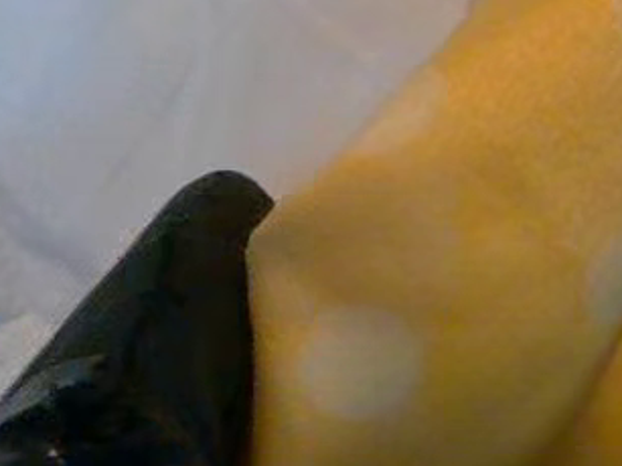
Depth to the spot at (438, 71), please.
7.4 cm

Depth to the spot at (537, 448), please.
8.1 cm

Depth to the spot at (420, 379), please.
7.3 cm

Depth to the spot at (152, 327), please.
7.1 cm

